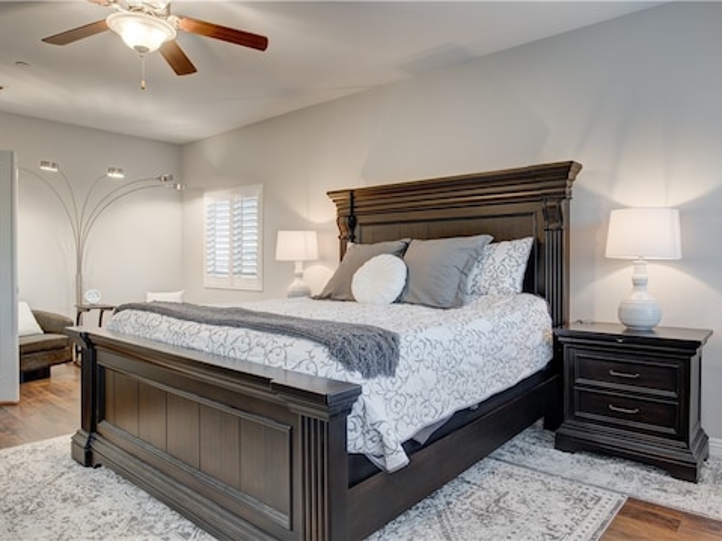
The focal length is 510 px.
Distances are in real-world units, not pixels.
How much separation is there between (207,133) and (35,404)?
144 inches

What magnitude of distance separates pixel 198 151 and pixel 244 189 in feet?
4.03

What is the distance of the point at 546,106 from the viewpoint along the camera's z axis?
3610mm

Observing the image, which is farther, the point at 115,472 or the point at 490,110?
the point at 490,110

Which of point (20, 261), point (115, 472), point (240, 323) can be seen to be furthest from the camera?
point (20, 261)

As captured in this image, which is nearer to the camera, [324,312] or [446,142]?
[324,312]

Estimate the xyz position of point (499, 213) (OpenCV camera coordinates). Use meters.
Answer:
(1.02, -0.42, 3.68)

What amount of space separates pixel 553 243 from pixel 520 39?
151 centimetres

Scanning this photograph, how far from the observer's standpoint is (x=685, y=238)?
9.95 feet

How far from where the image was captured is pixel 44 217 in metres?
5.86

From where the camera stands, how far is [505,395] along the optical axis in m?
2.80

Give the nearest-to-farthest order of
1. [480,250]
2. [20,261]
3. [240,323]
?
[240,323], [480,250], [20,261]

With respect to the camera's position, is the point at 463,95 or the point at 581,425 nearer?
the point at 581,425

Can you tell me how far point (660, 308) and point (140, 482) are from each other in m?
3.06

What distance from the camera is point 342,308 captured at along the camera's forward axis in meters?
3.18

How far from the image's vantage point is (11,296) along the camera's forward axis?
169 inches

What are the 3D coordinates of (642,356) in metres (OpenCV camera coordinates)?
(1.56, 0.47, 2.73)

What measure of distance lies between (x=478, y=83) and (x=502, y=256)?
1478 mm

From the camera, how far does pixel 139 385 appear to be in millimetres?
2623

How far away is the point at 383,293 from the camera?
11.1 feet

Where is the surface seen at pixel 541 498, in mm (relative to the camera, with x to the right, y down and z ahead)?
(875, 1098, 2409)

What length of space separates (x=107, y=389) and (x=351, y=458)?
173 cm

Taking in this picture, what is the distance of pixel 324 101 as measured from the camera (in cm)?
512
